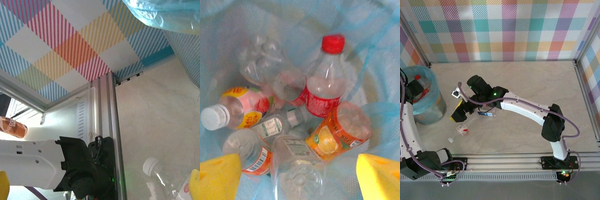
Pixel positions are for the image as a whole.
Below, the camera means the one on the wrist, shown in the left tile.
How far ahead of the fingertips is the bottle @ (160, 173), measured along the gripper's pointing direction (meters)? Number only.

0.167

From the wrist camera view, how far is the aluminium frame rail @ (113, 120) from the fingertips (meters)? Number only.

0.366

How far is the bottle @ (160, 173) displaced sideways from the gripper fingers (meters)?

right by 0.110

